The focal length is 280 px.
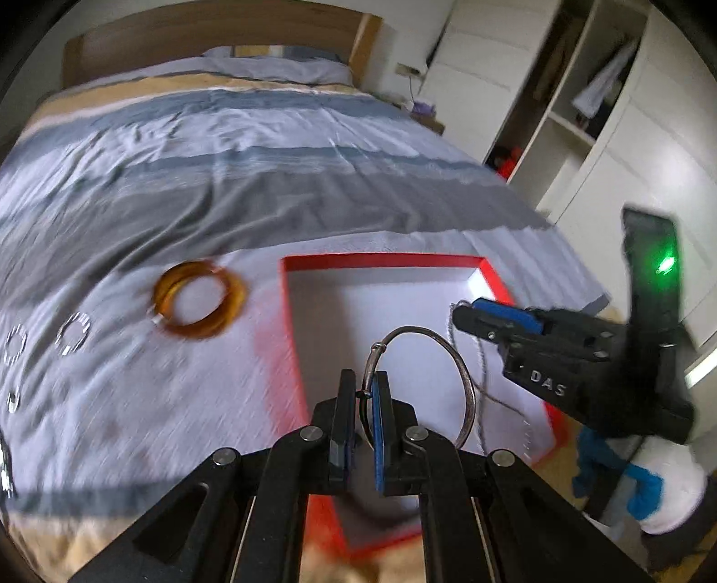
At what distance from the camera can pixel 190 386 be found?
157mm

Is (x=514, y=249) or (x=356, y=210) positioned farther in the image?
(x=514, y=249)

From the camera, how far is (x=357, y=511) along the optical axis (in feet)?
0.442

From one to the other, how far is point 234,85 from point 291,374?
44.52 inches

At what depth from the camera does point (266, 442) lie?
149 millimetres

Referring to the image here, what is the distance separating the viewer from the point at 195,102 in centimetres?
57.7

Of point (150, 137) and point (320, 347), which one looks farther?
point (150, 137)

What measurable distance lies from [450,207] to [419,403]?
1.056 ft

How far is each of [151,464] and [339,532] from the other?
12.1 centimetres

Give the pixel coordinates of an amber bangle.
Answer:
[198, 299]

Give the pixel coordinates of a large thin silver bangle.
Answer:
(466, 383)

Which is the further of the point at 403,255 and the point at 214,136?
the point at 214,136

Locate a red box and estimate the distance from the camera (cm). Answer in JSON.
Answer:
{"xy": [380, 263], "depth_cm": 23.9}

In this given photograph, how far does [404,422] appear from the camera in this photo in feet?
0.272

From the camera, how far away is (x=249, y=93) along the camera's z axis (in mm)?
722

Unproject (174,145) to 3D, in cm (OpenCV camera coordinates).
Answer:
(-32.9, -26.6, 37.0)

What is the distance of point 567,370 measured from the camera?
0.318 feet

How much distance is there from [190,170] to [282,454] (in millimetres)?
408

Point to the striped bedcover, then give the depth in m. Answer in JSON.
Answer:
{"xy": [221, 156], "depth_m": 0.369}

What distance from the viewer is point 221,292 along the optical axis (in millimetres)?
213

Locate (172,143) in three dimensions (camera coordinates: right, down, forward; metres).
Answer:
(-0.339, -0.275, 0.374)
